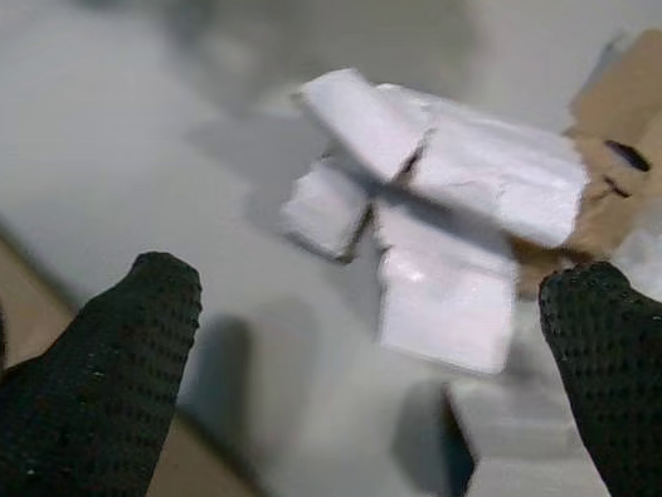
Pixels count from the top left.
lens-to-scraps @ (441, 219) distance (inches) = 6
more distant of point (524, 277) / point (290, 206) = point (524, 277)
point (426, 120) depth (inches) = 6
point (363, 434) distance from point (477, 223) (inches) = 3
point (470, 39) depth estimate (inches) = 9
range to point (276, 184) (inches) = 6
